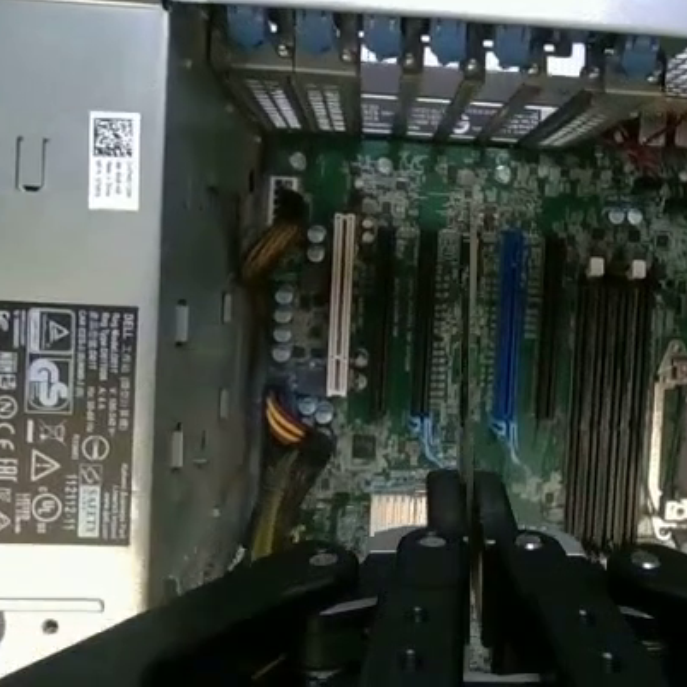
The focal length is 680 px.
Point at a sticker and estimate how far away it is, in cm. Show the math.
Position in the image: (36, 375)
Opposite edges: (32, 542), (39, 304)
Apparent span = sqrt((39 - 32)^2 + (542 - 304)^2) = 238 px
True span ≈ 6.3 cm
Depth = focal length * true span / apparent span = 680 * 6.3 / 238 = 18.0 cm
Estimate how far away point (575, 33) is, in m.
0.215
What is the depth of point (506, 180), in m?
0.331
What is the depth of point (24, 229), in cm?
17.4
